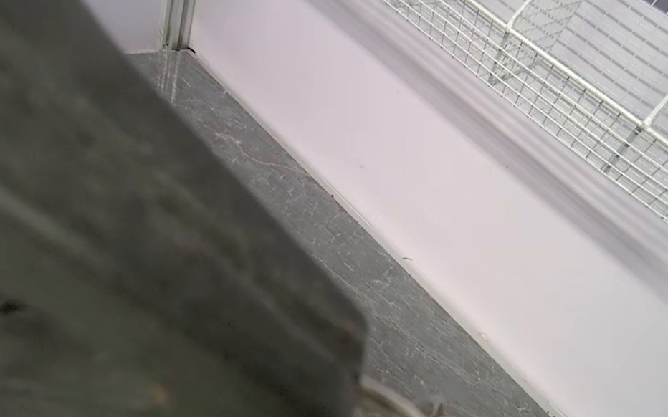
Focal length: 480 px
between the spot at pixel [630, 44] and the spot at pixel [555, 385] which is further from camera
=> The spot at pixel [555, 385]
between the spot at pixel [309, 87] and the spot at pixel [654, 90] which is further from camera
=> The spot at pixel [309, 87]
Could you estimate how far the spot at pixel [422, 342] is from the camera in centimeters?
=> 53.8 centimeters
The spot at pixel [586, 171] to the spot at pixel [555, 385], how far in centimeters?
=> 23.5 centimeters
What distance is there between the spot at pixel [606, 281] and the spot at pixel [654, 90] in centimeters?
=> 18.0 centimeters
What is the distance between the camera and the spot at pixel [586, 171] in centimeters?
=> 50.4 centimeters
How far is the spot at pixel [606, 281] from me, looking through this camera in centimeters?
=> 50.9 centimeters
